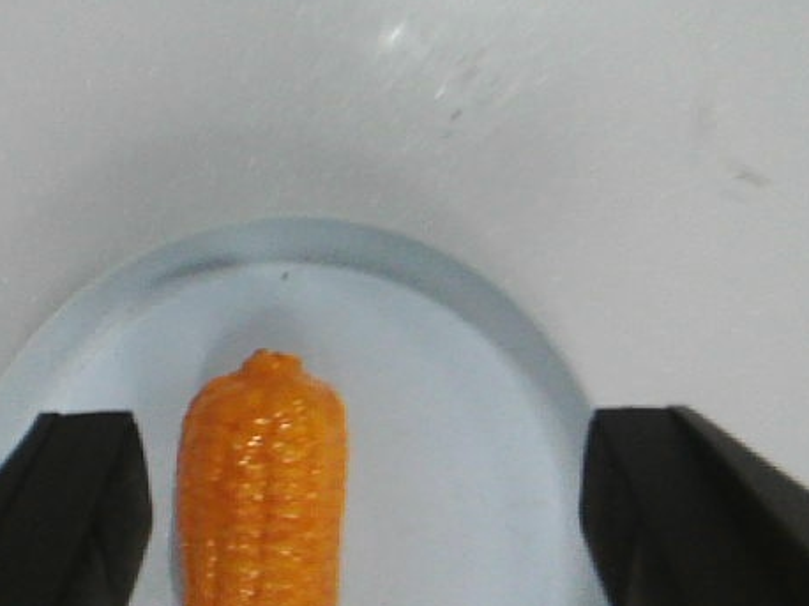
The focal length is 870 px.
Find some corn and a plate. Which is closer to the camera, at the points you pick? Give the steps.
Corn: at (262, 462), depth ≈ 21.4 cm
Plate: at (468, 589), depth ≈ 25.4 cm
Comparison: 21.4 < 25.4
Answer: corn
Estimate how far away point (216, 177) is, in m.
0.263
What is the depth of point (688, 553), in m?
0.084
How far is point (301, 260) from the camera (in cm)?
26.1
